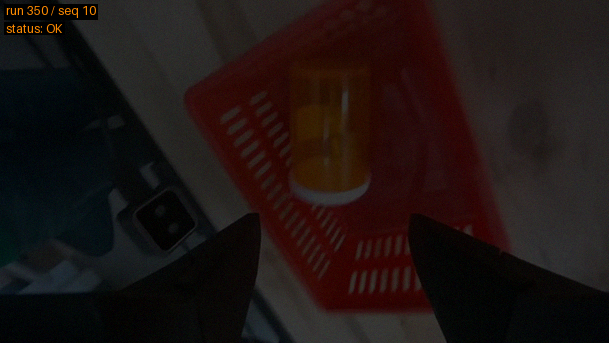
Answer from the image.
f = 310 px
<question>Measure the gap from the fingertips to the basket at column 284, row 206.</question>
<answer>77 millimetres.</answer>
